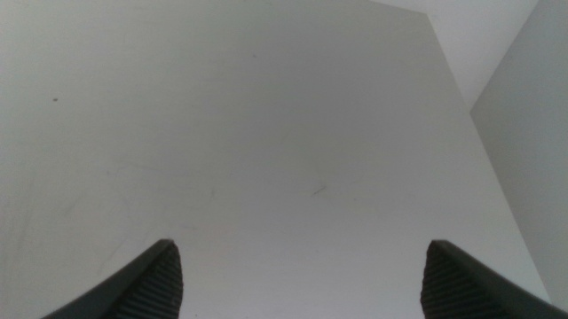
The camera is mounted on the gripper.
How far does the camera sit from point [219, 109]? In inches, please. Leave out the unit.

13.3

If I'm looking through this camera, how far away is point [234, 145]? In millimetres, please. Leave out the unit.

308

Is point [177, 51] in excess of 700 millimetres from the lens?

no

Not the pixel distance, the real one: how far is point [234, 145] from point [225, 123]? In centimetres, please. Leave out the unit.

2.7

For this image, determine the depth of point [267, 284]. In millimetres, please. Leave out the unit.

227

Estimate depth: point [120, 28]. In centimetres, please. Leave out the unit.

39.6

